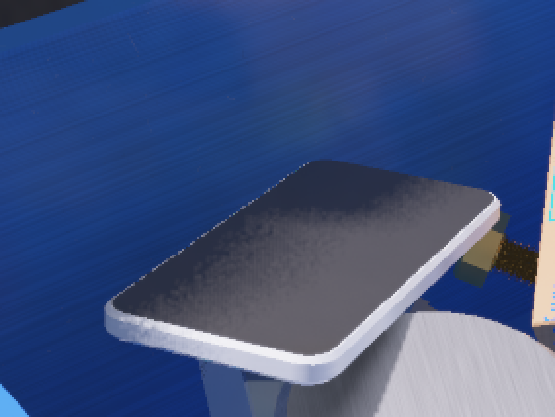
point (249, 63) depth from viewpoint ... 602 millimeters
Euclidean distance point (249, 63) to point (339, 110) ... 52 millimeters
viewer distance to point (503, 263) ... 668 millimeters
